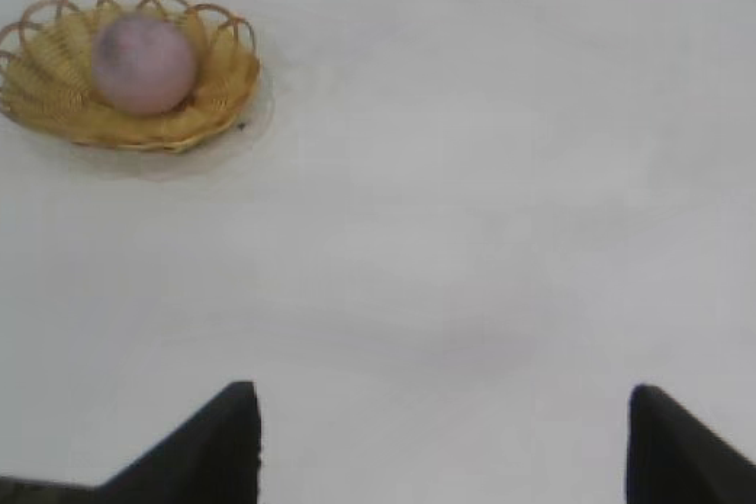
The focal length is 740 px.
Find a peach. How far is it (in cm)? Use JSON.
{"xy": [144, 61], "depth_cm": 45.8}
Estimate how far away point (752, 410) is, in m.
0.38
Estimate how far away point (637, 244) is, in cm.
43.3
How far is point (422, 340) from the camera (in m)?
0.41
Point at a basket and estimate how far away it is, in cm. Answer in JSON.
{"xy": [37, 86], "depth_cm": 49.0}
